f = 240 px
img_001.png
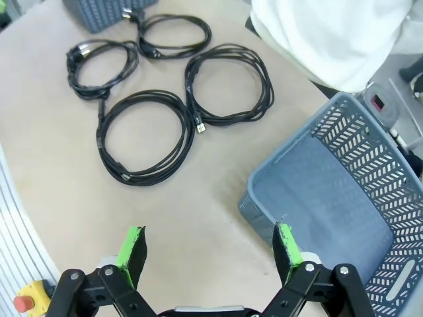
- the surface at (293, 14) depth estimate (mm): 385
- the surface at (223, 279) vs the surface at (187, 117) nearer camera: surface at (223, 279)
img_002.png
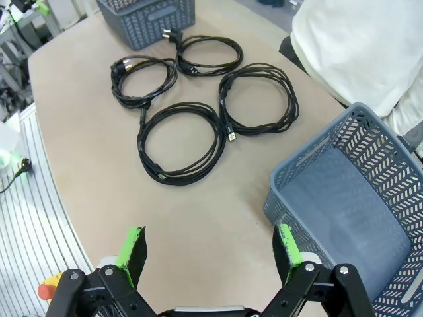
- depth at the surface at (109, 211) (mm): 397
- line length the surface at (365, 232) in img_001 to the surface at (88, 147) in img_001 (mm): 519
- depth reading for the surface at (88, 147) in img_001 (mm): 378
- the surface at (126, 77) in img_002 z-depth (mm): 524
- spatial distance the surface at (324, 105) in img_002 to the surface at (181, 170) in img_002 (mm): 337
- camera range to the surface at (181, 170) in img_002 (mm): 397
